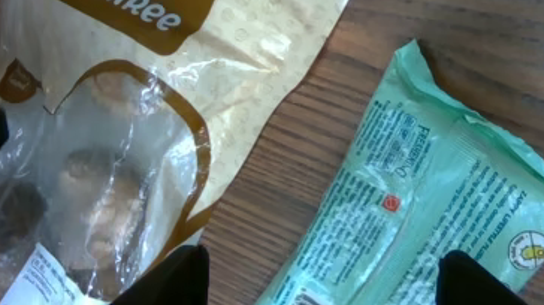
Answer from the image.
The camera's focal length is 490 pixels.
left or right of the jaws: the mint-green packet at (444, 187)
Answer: Right.
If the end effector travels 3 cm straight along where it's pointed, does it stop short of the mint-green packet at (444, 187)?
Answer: Yes
